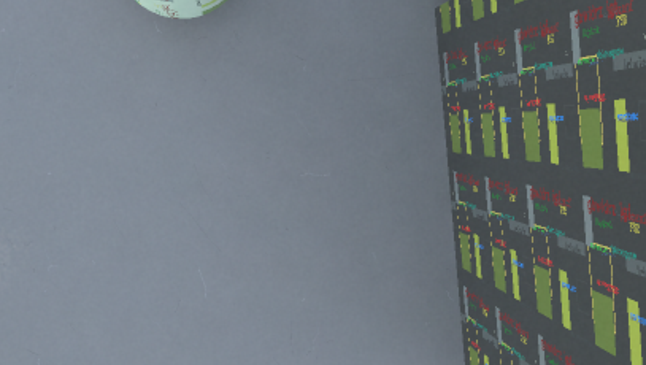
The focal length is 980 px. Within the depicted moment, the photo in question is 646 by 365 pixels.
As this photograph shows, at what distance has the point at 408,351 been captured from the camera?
1.599ft

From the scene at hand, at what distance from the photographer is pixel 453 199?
1.573ft

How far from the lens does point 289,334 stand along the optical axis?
480 mm

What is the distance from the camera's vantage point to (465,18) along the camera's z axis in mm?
423

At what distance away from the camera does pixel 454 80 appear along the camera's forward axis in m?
0.453

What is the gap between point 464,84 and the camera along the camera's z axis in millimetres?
437

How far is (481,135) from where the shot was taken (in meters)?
0.417
